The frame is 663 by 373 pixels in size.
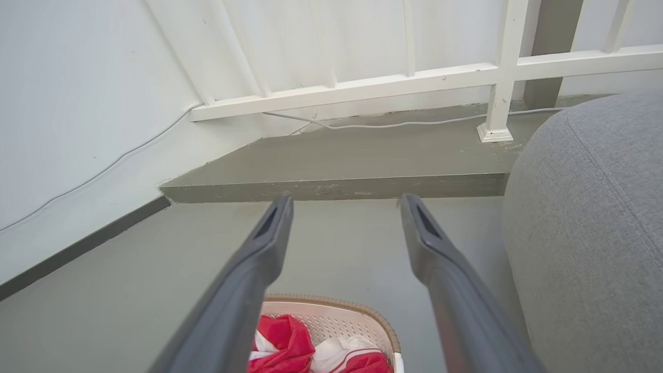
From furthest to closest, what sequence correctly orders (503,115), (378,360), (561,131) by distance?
(503,115) → (378,360) → (561,131)

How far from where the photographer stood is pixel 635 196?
207 millimetres

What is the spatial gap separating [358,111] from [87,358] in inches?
38.70

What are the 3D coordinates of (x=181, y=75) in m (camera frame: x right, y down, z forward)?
(-0.435, -0.323, 0.777)

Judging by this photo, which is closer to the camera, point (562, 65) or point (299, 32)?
point (562, 65)

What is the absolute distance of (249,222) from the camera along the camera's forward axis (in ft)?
2.541

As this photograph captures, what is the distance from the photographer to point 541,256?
0.296m

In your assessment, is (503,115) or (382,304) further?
(503,115)

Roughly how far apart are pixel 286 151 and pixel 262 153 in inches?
3.48

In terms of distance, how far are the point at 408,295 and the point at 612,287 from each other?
1.134 feet

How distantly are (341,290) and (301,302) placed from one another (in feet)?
0.511

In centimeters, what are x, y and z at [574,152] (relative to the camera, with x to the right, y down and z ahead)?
(25.8, -3.6, 27.4)

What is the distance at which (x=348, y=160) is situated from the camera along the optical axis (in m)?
0.764

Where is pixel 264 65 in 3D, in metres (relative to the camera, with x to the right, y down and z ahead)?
(-0.220, -0.399, 0.883)

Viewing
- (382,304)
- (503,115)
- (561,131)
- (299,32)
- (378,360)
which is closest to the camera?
(561,131)

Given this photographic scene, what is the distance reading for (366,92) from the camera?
0.669m

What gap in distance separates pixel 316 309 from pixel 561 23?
0.891m

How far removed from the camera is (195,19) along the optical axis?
28.57 inches

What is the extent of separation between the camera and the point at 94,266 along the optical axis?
2.608 ft

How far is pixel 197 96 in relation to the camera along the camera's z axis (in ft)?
2.711

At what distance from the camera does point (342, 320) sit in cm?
42.0

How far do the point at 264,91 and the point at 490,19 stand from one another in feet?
2.159

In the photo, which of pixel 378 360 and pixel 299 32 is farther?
pixel 299 32
